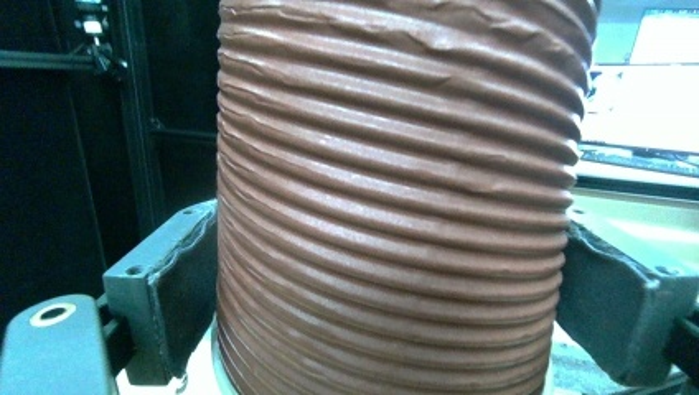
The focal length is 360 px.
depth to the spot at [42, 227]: 103.6 centimetres
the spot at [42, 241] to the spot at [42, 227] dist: 3.9 centimetres
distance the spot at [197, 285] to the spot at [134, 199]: 145.1 centimetres
